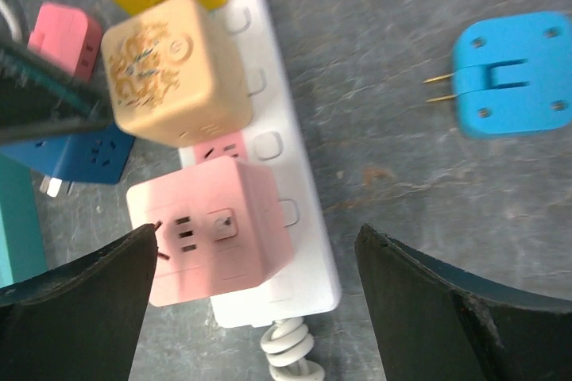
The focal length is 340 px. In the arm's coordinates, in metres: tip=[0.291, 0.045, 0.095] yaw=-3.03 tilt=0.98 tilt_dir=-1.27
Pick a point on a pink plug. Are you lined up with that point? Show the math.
Pink plug: pixel (222, 237)
Spot straight below the gripper: (256, 230)
Error right in the image ≈ -0.014 m
Error up in the image ≈ -0.003 m
Image right, in the arm's axes = (cos(yaw), sin(yaw)) = (cos(-3.03), sin(-3.03)) = (-0.994, -0.111)
Image up, in the arm's axes = (-sin(yaw), cos(yaw)) = (0.111, -0.994)
Move = error right × image right + error up × image up = -0.014 × (-0.994, -0.111) + (-0.003) × (0.111, -0.994) = (0.014, 0.005) m
Goal = tip + move = (0.291, 0.045) + (0.014, 0.005) = (0.305, 0.050) m
Length of the move = √(0.014² + 0.005²) = 0.015 m
Lined up (within 0.02 m)? 0.015 < 0.02, so yes
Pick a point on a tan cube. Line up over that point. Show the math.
Tan cube: pixel (171, 55)
Spot straight below the gripper: (256, 230)
Error right in the image ≈ -0.039 m
Error up in the image ≈ 0.080 m
Image right, in the arm's axes = (cos(yaw), sin(yaw)) = (cos(-3.03), sin(-3.03)) = (-0.994, -0.111)
Image up, in the arm's axes = (-sin(yaw), cos(yaw)) = (0.111, -0.994)
Move = error right × image right + error up × image up = -0.039 × (-0.994, -0.111) + 0.080 × (0.111, -0.994) = (0.048, -0.075) m
Goal = tip + move = (0.291, 0.045) + (0.048, -0.075) = (0.339, -0.030) m
Length of the move = √(0.048² + (-0.075)²) = 0.089 m
Lined up before the move (within 0.02 m)? 0.089 ≥ 0.02, so no
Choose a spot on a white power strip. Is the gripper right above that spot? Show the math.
White power strip: pixel (299, 293)
Spot straight below the gripper: (256, 230)
Error right in the image ≈ 0.011 m
Error up in the image ≈ -0.038 m
Image right, in the arm's axes = (cos(yaw), sin(yaw)) = (cos(-3.03), sin(-3.03)) = (-0.994, -0.111)
Image up, in the arm's axes = (-sin(yaw), cos(yaw)) = (0.111, -0.994)
Move = error right × image right + error up × image up = 0.011 × (-0.994, -0.111) + (-0.038) × (0.111, -0.994) = (-0.015, 0.037) m
Goal = tip + move = (0.291, 0.045) + (-0.015, 0.037) = (0.276, 0.082) m
Length of the move = √((-0.015)² + 0.037²) = 0.040 m
Lined up (within 0.02 m)? 0.040 ≥ 0.02, so no
